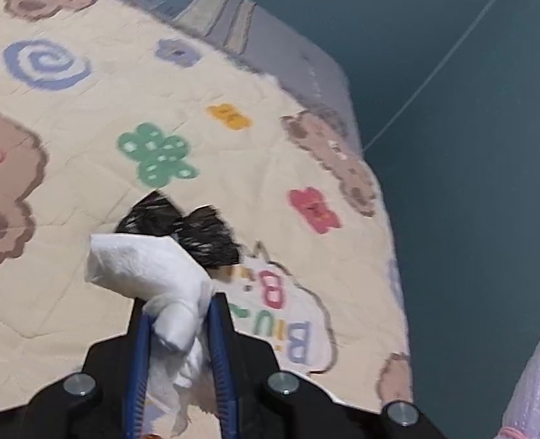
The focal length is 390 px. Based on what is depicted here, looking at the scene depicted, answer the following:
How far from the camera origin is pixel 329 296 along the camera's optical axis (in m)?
0.448

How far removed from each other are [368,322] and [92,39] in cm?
53.7

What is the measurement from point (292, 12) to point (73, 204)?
1448mm

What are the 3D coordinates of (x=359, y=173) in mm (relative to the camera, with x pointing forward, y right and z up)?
(705, 166, 82)

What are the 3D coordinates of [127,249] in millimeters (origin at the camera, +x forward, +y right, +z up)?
(118, -44, -10)

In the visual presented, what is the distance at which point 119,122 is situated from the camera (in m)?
0.418

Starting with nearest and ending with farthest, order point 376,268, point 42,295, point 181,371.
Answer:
point 181,371 → point 42,295 → point 376,268

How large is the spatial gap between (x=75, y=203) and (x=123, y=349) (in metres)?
0.277

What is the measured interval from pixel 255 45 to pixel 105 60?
2.093 feet

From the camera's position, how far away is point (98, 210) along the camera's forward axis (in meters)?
0.334

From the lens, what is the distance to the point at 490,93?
3.802 ft

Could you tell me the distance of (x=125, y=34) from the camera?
542 mm

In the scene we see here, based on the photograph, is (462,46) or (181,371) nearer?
(181,371)

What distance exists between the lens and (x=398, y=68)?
1569 millimetres

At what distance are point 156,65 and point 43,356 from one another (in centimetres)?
44.7

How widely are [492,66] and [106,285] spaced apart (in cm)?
149.9

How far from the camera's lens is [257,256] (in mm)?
426

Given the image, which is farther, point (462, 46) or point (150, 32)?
point (462, 46)

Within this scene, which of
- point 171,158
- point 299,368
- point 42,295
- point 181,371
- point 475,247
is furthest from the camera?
point 475,247

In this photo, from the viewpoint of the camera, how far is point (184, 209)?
0.399 metres

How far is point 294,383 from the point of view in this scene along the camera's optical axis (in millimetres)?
82

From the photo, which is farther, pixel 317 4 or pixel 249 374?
pixel 317 4

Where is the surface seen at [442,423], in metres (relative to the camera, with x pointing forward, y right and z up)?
(0.733, 0.409, -0.439)
